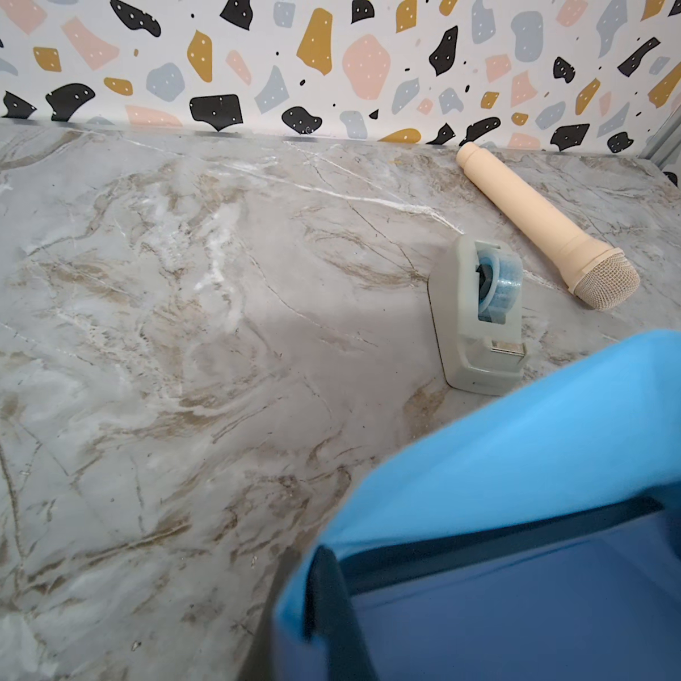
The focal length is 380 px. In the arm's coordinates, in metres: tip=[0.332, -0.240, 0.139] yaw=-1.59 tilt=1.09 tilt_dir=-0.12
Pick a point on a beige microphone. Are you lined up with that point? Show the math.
Beige microphone: at (594, 265)
Spot straight below the gripper: (263, 616)
Offset right in the image ≈ 0.274 m
Offset up in the image ≈ 0.243 m
Image right, in the arm's axes = (cos(yaw), sin(yaw)) = (cos(-1.59), sin(-1.59)) = (-0.019, -1.000)
Image up, in the arm's axes = (-sin(yaw), cos(yaw)) = (1.000, -0.019)
Move = offset right × image right + offset up × image up = 0.274 × (-0.019, -1.000) + 0.243 × (1.000, -0.019) = (0.238, -0.279) m
Target = tip + move = (0.332, -0.240) + (0.238, -0.279) = (0.570, -0.519) m
Distance to move = √(0.238² + (-0.279)²) = 0.367 m
Lined up (within 0.02 m)? 0.367 ≥ 0.02, so no
